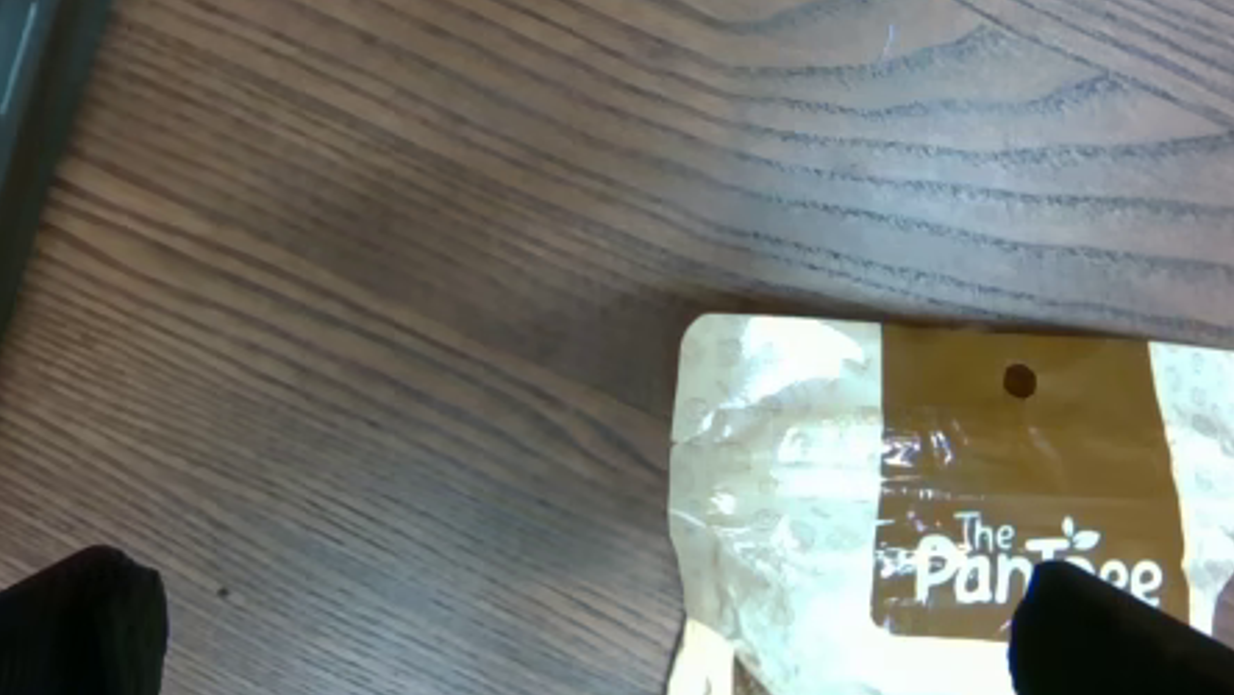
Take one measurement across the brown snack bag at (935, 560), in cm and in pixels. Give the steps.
True span ≈ 13.0 cm
Endpoints: (677, 546), (1230, 576)
Apparent span = √((1230 − 677)² + (576 − 546)²) = 554 px
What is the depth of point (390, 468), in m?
0.245
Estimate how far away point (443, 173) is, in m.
0.235
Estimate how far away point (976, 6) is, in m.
0.219
